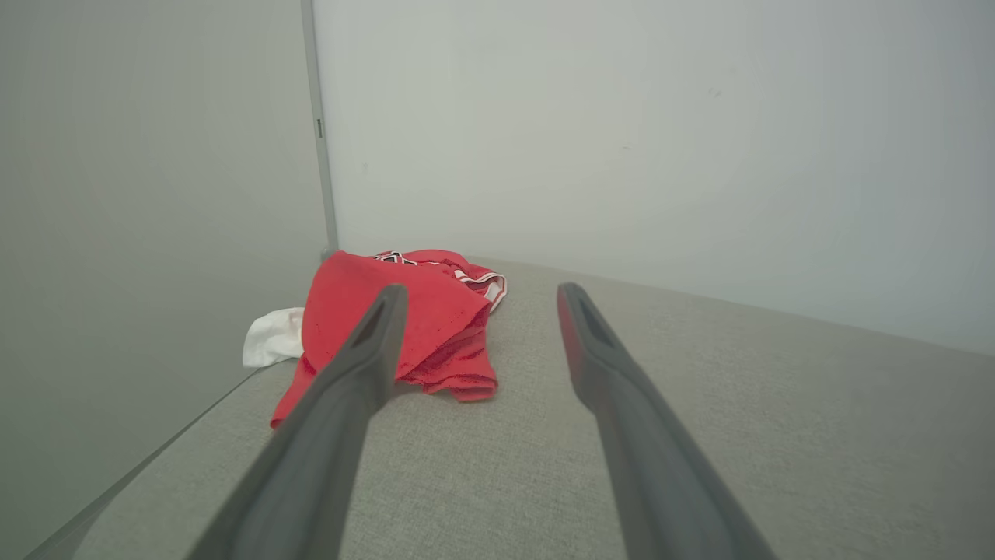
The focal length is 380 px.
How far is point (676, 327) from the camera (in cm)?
40.7
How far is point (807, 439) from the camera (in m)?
0.271
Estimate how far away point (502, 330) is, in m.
0.389
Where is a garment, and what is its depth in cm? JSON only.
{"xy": [457, 290], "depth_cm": 33.0}
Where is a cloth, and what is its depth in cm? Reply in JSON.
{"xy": [274, 344], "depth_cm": 35.3}
